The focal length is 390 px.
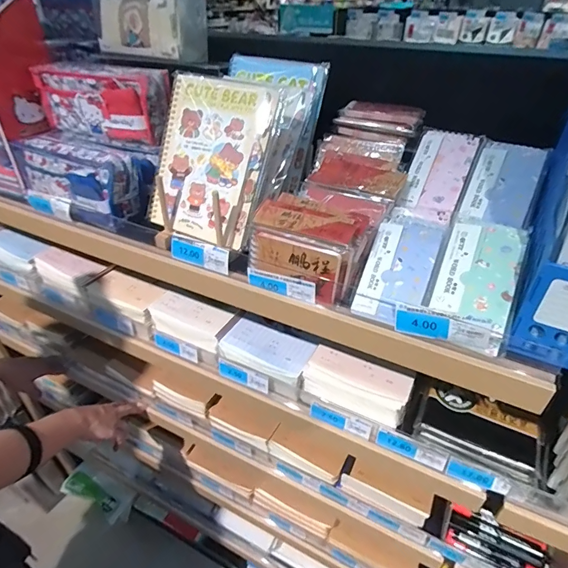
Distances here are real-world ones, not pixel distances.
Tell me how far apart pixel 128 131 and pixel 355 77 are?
37.1 cm

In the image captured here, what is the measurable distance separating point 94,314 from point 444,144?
70.0 cm

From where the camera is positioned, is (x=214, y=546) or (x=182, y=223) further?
(x=214, y=546)

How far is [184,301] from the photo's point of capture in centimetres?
71.9

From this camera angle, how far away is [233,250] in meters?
0.537

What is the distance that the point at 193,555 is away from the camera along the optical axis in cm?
141.3

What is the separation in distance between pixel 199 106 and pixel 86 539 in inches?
65.36

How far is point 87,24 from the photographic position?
0.842m

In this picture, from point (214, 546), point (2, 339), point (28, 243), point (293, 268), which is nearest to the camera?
point (293, 268)

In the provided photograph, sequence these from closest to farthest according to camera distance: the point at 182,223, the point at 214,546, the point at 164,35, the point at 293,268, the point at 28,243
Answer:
the point at 293,268, the point at 182,223, the point at 164,35, the point at 28,243, the point at 214,546

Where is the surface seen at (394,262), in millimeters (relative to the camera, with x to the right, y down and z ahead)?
(132, -25, 466)

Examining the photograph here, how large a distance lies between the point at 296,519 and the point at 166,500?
1.843 feet

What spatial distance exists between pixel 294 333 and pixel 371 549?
528 mm

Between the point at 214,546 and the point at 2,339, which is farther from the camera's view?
the point at 214,546

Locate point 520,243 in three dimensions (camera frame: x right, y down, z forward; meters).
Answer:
(0.258, -0.044, 0.424)

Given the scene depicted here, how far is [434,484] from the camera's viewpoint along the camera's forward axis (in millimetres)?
646

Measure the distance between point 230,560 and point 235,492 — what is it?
499mm

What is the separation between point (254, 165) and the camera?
51.8 cm

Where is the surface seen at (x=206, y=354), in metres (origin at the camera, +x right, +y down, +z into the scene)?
(-0.135, 0.123, 0.680)

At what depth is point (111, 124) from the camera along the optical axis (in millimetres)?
638

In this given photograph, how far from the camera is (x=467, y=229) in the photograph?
44.4 centimetres

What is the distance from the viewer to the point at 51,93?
65.4 cm

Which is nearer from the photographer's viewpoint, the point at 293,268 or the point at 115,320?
the point at 293,268
